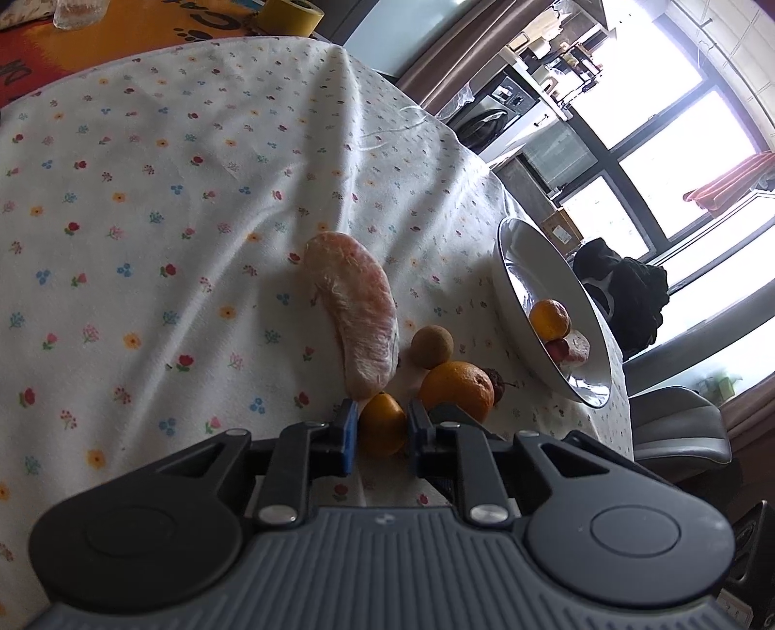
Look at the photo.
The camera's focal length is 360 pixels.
If a gradient fades the image to black at its bottom edge, which of the yellow tape roll or the pink peeled fruit at [353, 287] would be dimmed more? the pink peeled fruit
To slide the yellow tape roll until it touches the orange at [461, 384], which way, right or left, must the yellow tape roll be pushed as seen in the image? right
Suppose the orange at [461, 384] slid a tiny bit left within the picture. Would its on-screen distance from the yellow tape roll grow? no
Suppose you list the objects from nearest to farthest relative to the camera. Is the pink peeled fruit at [353, 287] listed earlier than the yellow tape roll? yes
If someone wrongly assumed the pink peeled fruit at [353, 287] and the yellow tape roll were equally far from the camera, would they overestimate or underestimate how big the pink peeled fruit at [353, 287] is compared with the yellow tape roll? overestimate
